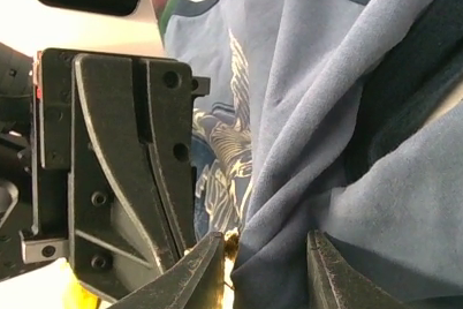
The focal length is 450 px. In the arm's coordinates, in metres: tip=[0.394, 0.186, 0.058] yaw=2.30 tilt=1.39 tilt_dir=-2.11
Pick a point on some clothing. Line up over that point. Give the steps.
Clothing: at (293, 262)
Where the gripper would land: (265, 243)
Error right in the image ~ 0.004 m
Error up in the image ~ -0.006 m
Image right, in the arm's axes = (cos(yaw), sin(yaw)) = (cos(2.30), sin(2.30)) = (-0.666, 0.746)
Image up, in the arm's axes = (-sin(yaw), cos(yaw)) = (-0.746, -0.666)
Move = error right * image right + error up * image up = 0.004 * (-0.666, 0.746) + (-0.006) * (-0.746, -0.666) = (0.002, 0.007) m
New position = tip + move = (0.394, 0.186) + (0.002, 0.007) = (0.396, 0.193) m
Distance to move = sqrt(0.002**2 + 0.007**2) = 0.007 m
Lined up already (within 0.02 m)? 0.007 < 0.02, so yes
